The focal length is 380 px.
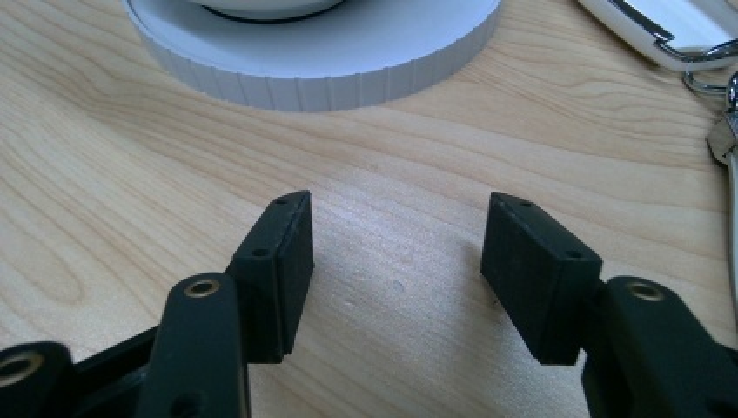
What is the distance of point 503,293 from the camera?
0.087 metres

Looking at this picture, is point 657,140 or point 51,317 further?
point 657,140

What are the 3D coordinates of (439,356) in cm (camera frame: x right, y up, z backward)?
(1.8, -3.8, -9.6)

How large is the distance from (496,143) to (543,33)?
0.067m

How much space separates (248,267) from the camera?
0.067 meters

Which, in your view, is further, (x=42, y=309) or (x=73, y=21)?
(x=73, y=21)

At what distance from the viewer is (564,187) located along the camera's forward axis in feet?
0.399

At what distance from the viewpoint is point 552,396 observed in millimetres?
92

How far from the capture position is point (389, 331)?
0.099m

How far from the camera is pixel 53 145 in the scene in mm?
130

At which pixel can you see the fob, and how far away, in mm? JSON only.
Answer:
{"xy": [662, 26], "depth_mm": 144}

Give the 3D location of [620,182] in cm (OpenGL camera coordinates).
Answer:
(8.2, 0.9, -12.3)

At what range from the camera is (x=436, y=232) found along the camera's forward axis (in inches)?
4.47

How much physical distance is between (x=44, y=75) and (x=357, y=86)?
125mm

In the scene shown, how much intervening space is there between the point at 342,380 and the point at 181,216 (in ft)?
0.225

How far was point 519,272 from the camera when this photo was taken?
0.078 metres

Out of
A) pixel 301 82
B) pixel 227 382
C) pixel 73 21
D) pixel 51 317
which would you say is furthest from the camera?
pixel 73 21

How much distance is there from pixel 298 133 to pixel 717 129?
0.143m
